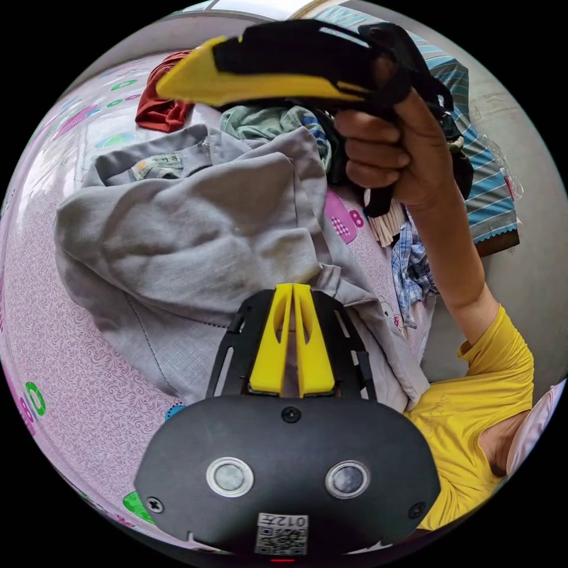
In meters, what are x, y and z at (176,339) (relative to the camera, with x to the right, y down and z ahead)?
(-0.088, 0.042, 0.114)

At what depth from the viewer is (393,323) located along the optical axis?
263 mm

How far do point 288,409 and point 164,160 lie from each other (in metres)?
0.232

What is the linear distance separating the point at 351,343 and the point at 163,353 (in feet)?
0.451

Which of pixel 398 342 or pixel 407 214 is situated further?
pixel 407 214

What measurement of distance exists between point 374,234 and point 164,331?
0.370 m

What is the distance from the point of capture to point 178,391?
105 millimetres

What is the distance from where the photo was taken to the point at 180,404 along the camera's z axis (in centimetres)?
10.3

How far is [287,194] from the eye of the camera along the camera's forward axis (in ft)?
0.532

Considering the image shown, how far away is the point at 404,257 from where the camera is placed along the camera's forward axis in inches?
12.22

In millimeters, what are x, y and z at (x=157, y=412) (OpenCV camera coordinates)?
(-107, 104, 90)

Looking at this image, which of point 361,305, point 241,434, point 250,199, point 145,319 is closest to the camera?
point 241,434

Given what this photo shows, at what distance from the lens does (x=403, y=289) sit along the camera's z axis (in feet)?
1.032

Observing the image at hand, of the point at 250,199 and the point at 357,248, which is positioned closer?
the point at 250,199

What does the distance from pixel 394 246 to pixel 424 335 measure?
278mm

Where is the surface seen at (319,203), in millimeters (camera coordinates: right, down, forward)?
(41, -100, 179)

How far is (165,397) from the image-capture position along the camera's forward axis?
3.86 inches

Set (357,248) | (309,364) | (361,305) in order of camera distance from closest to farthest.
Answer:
(309,364), (361,305), (357,248)

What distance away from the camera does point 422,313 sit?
0.368m

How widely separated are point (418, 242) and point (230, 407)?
44.0 cm

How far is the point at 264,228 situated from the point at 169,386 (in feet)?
0.548

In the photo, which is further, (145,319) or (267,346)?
(145,319)

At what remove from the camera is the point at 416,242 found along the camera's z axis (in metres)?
0.303
